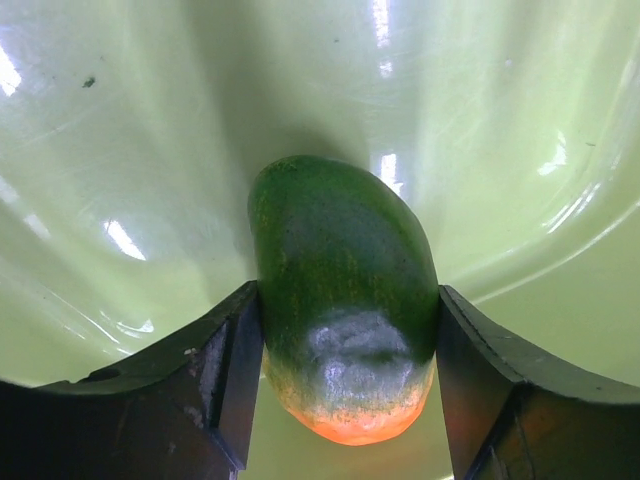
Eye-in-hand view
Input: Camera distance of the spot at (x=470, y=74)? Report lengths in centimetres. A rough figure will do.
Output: 13 centimetres
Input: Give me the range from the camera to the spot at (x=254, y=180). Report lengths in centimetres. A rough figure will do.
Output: 14 centimetres
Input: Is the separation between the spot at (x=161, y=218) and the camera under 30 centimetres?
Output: yes
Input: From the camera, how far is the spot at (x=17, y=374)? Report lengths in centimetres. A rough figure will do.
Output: 14 centimetres
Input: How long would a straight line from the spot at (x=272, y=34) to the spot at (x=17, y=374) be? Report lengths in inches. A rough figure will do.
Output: 5 inches
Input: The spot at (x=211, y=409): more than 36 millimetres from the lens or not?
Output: yes
